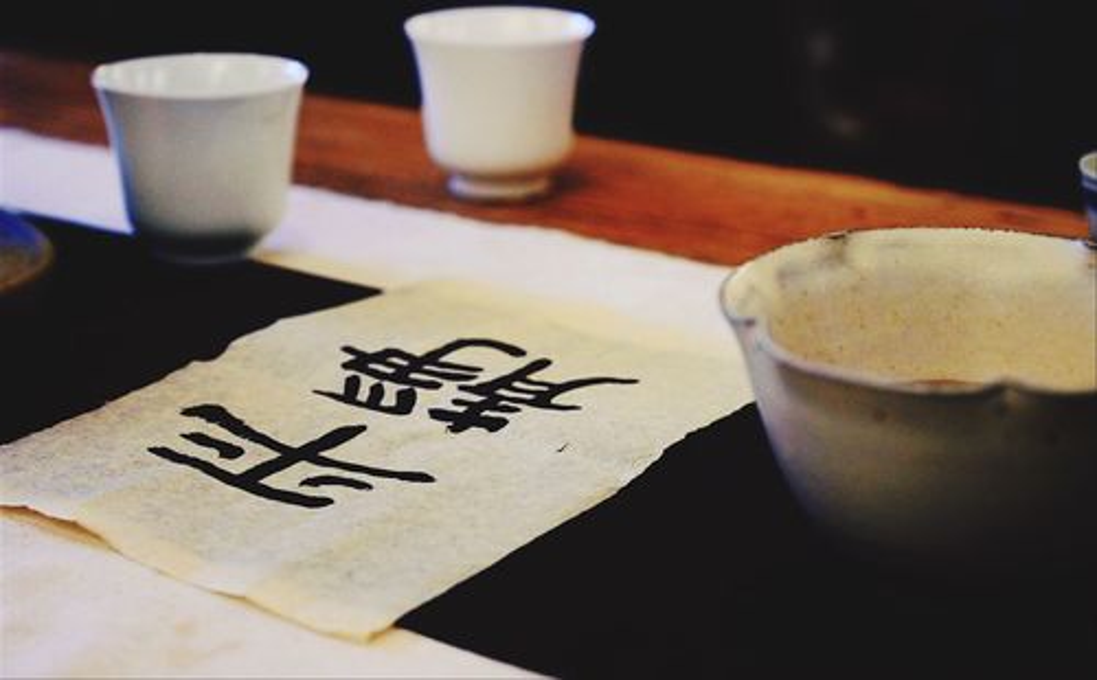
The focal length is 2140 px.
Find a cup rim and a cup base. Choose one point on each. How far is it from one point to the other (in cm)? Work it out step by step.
Cup rim: pixel (156, 91), depth ≈ 61.9 cm
Cup base: pixel (499, 187), depth ≈ 66.4 cm
Difference across the image ≈ 10.1 cm
Depth difference = 66.4 − 61.9 = 4.5 cm
Distance = √(difference across the image² + depth difference²) = √(10.1² + 4.5²) = 11.1 cm
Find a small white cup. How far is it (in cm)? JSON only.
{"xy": [202, 148], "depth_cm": 58.4}
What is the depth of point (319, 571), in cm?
42.8
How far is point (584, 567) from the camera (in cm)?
42.8
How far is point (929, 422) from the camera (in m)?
0.383
